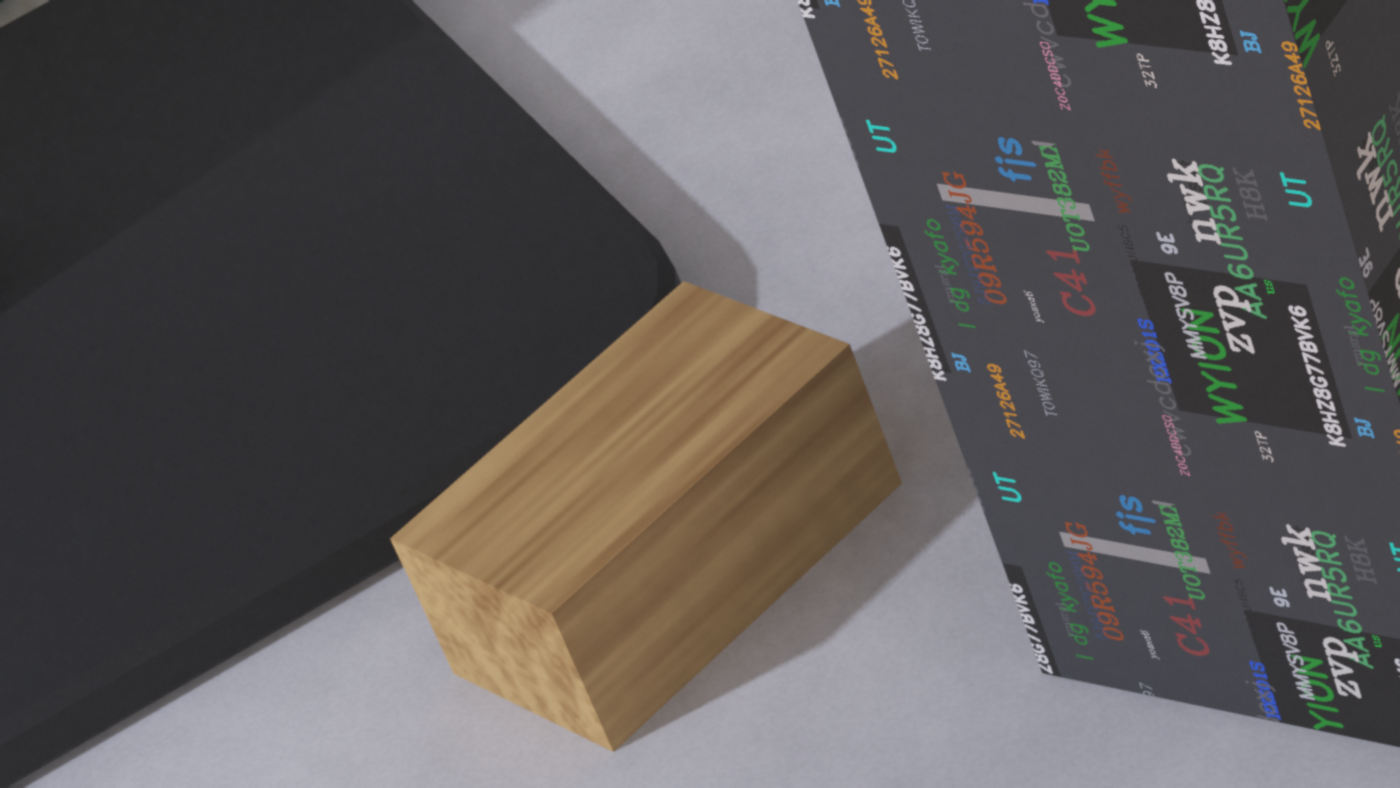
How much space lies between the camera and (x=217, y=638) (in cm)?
62.2

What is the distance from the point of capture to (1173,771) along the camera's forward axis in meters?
0.554

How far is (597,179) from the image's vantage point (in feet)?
2.257

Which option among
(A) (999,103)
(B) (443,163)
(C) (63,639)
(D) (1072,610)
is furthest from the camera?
(B) (443,163)

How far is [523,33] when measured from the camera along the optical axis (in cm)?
72.5

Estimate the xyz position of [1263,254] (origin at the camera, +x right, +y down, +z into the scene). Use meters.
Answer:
(0.060, -0.015, 0.498)

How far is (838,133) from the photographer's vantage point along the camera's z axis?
0.678 meters

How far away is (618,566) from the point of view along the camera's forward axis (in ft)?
1.900

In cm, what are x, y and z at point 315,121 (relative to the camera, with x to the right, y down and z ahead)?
(-5.8, -4.1, 70.5)

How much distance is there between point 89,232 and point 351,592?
9.8 cm

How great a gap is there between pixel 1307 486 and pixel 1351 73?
0.057 metres

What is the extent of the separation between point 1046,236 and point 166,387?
18.7 cm

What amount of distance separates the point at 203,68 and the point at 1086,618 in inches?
8.74

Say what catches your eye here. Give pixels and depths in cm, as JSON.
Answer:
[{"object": "block", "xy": [648, 512], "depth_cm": 58.3}]

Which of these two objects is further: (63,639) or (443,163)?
(443,163)

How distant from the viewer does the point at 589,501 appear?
1.930ft

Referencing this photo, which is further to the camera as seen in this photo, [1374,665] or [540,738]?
[540,738]

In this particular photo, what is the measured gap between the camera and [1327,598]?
0.532 metres
